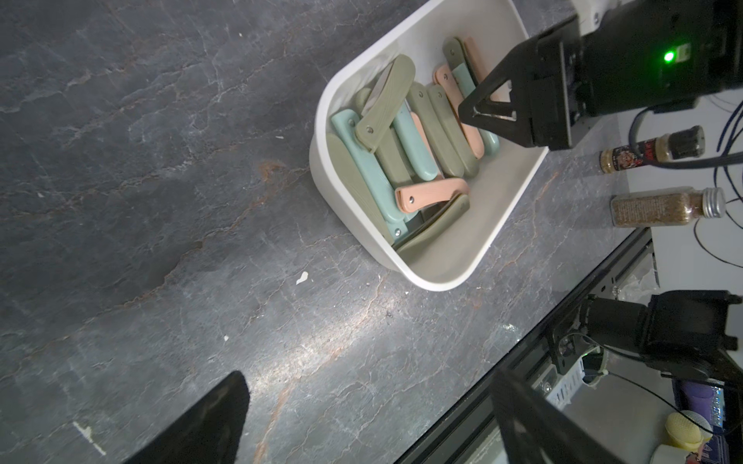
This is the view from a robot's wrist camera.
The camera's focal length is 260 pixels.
hand lateral shift for the white storage box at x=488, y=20:
0.12 m to the right.
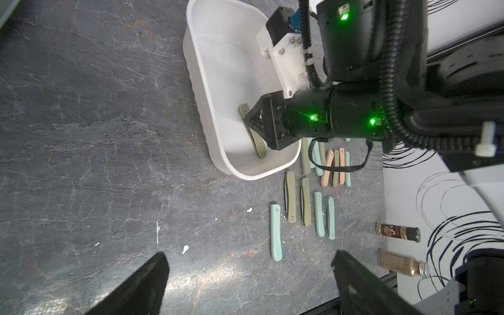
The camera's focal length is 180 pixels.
hand lateral shift for the white storage box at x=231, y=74:
0.03 m to the left.
